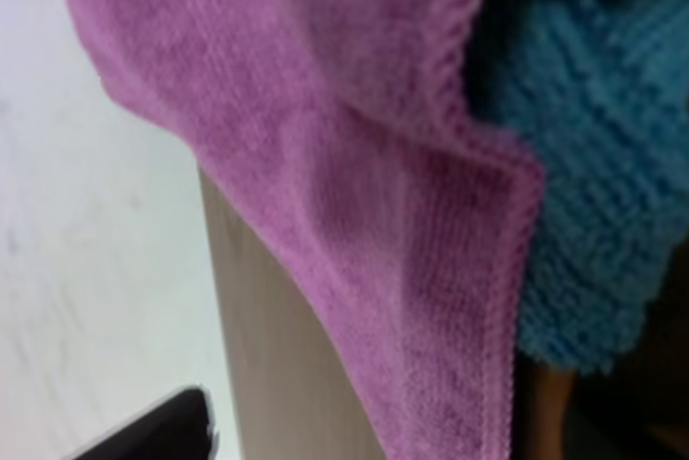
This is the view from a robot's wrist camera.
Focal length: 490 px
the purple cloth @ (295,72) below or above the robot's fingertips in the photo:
above
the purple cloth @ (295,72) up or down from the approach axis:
up
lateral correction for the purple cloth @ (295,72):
left
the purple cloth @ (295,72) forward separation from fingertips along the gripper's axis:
0.04 m
